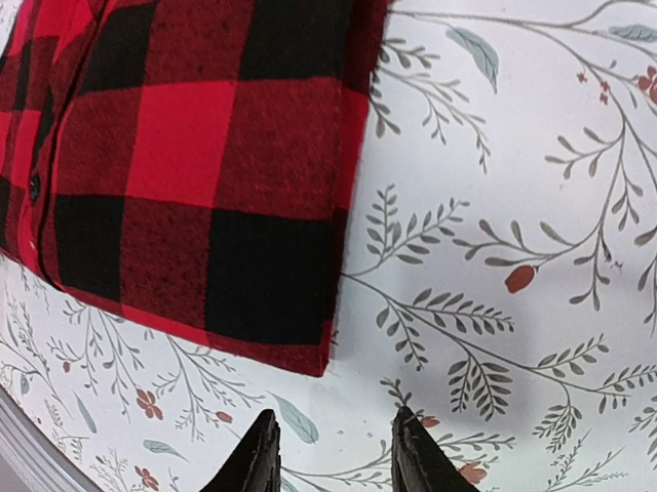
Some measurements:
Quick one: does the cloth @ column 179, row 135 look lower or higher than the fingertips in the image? higher
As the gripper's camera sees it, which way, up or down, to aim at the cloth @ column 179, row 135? up
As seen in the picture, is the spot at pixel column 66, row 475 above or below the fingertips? below
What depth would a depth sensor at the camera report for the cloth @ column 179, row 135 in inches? 4.1
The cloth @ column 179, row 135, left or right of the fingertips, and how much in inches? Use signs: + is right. -2.0
